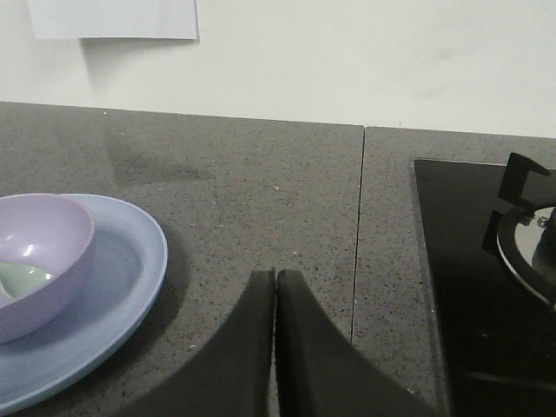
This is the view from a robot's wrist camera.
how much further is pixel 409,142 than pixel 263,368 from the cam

501 mm

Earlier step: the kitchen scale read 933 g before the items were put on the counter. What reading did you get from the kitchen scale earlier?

933 g

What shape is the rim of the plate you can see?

It is round.

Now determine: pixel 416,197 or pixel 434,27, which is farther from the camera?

pixel 434,27

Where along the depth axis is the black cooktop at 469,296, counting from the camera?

322 mm

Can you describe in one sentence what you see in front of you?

A speckled grey countertop holds a light purple bowl on a blue plate at the left, with a black cooktop-like surface and a partly visible black and silver object at the right.

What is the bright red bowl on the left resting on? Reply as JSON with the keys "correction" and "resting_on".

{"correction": "The bowl is light purple, not bright red.", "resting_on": "a blue plate"}

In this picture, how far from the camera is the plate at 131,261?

348 mm

